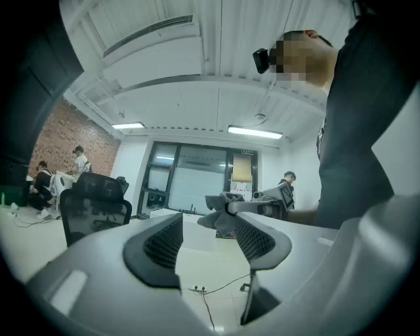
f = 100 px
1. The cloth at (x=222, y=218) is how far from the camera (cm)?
The cloth at (x=222, y=218) sits about 17.3 cm away.
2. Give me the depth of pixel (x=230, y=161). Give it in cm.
Depth: 310.8 cm.
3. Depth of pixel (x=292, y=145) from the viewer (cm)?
I'd say 238.7 cm.
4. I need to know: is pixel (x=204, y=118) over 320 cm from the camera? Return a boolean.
false
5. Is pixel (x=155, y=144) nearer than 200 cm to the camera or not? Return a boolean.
false
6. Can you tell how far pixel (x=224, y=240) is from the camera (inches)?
It's roughly 88.1 in from the lens.
